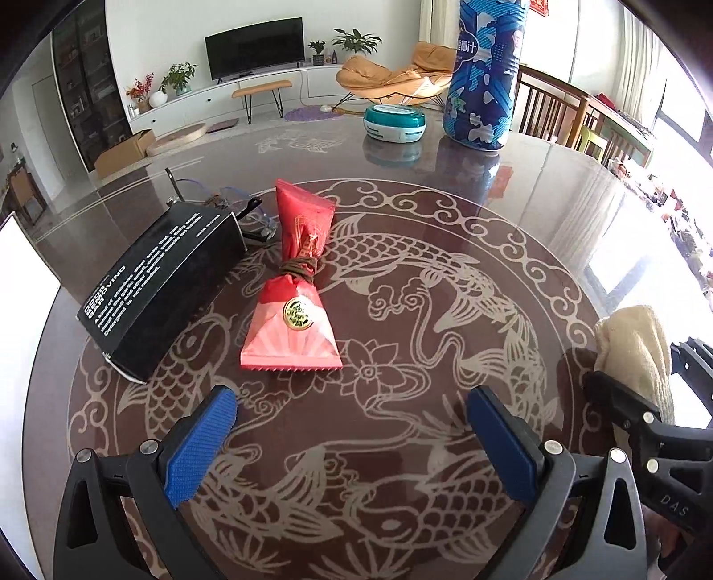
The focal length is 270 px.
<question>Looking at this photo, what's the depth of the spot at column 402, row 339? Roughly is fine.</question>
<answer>Approx. 13 cm.</answer>
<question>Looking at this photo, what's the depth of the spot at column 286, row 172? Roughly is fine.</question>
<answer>Approx. 22 cm.</answer>
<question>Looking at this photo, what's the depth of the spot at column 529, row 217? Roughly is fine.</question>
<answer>Approx. 19 cm.</answer>
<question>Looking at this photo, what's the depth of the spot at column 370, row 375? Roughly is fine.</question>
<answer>Approx. 12 cm.</answer>
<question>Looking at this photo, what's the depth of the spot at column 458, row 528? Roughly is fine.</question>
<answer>Approx. 8 cm.</answer>
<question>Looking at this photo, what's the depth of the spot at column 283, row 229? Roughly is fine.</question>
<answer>Approx. 14 cm.</answer>
